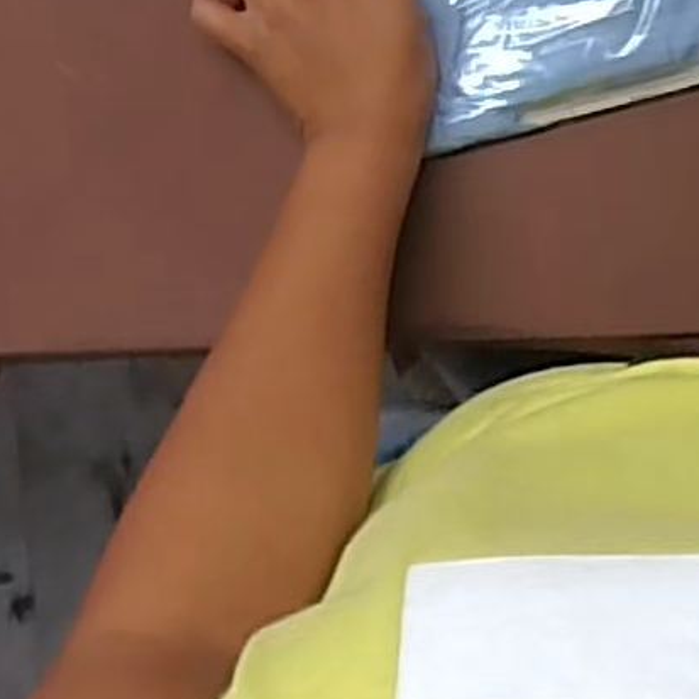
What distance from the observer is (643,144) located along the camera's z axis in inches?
18.34

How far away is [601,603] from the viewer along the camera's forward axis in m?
0.213

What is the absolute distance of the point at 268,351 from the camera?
383 millimetres

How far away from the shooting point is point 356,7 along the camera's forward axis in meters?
0.432

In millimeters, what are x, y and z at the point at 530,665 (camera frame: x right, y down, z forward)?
(31, 53, 200)

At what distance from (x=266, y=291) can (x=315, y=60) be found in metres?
0.106

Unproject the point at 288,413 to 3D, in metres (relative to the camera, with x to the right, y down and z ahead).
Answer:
(-0.020, 0.020, 0.373)

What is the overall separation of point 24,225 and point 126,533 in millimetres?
213

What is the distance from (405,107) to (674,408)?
0.559 ft

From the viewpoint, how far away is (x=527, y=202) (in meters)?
0.468

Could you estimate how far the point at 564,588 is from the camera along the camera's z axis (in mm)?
217

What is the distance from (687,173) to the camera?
0.465 metres

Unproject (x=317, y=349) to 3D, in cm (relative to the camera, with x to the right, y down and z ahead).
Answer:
(-1.1, -0.1, 39.0)

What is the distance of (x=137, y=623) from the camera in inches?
12.73

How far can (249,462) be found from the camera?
36.2 cm

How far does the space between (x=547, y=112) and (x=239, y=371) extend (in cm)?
18.3

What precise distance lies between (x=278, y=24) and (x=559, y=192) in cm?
14.0
